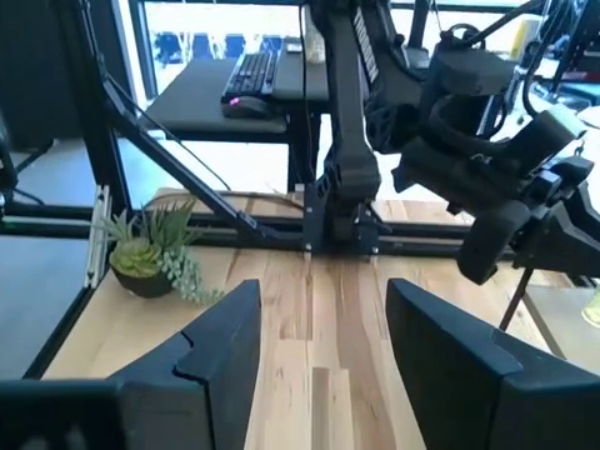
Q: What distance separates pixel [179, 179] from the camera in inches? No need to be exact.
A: 23 inches
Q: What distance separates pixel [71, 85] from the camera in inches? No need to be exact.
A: 20 inches
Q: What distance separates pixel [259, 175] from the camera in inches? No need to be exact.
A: 40 inches
